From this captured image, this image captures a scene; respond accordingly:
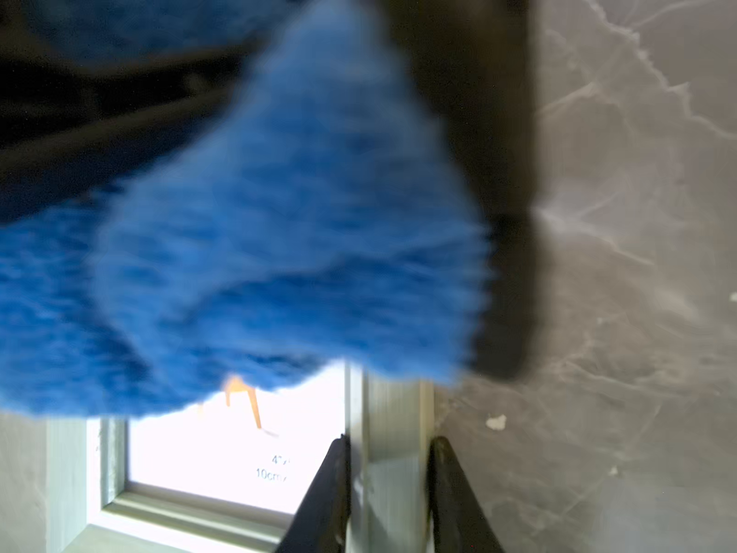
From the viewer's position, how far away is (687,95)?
0.077 metres

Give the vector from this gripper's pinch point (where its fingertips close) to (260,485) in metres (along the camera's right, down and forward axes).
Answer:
(-0.042, 0.020, 0.018)

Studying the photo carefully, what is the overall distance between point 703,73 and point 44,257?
0.157m

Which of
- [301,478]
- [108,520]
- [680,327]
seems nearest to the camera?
[680,327]

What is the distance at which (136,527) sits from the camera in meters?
0.126

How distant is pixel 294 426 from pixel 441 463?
0.052m

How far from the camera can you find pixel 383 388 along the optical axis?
0.084m

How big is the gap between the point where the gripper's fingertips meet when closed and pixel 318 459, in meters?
0.023

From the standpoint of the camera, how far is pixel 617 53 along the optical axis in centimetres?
8.2

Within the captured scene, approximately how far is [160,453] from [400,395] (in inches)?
4.36

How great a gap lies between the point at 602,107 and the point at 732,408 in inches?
3.13

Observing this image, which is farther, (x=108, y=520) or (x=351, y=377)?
(x=108, y=520)

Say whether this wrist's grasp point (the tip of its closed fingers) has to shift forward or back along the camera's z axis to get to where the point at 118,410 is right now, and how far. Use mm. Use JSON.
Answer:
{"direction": "back", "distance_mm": 27}

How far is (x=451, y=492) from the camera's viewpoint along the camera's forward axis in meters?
0.071

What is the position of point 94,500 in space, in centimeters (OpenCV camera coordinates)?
(-11.8, 9.0, 13.6)

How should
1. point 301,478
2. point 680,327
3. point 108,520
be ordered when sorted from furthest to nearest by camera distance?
point 108,520 → point 301,478 → point 680,327

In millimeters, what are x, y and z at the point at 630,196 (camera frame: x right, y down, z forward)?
(70, -20, 81)

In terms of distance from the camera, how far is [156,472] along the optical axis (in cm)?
12.9

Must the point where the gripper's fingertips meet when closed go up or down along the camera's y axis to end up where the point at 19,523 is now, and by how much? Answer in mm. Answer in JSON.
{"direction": "down", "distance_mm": 64}

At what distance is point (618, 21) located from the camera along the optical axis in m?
0.081

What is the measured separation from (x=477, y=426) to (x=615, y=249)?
61 mm

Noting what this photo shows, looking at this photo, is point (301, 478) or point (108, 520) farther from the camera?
point (108, 520)

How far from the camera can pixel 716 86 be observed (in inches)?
2.97

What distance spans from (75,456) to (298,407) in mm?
116

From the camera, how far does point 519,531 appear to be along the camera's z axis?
90 millimetres

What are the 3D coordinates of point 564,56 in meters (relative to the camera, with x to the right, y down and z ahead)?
(0.055, -0.057, 0.085)
